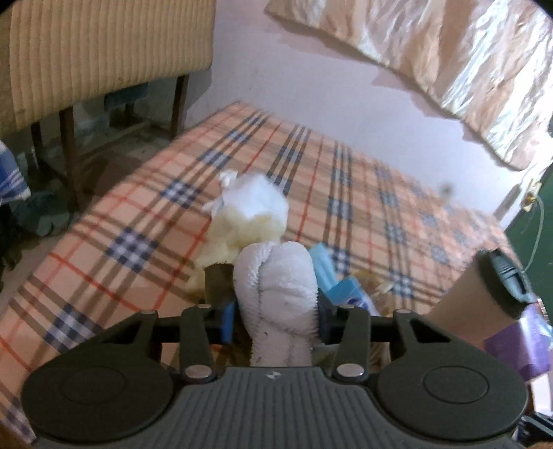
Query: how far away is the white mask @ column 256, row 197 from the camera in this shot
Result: 251 millimetres
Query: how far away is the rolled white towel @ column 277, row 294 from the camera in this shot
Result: 125 millimetres
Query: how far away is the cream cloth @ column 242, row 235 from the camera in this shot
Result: 213 millimetres
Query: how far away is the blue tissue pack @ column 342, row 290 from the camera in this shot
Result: 195 millimetres
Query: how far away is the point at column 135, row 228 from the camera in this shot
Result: 228 millimetres
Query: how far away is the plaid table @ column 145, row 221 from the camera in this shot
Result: 237 millimetres
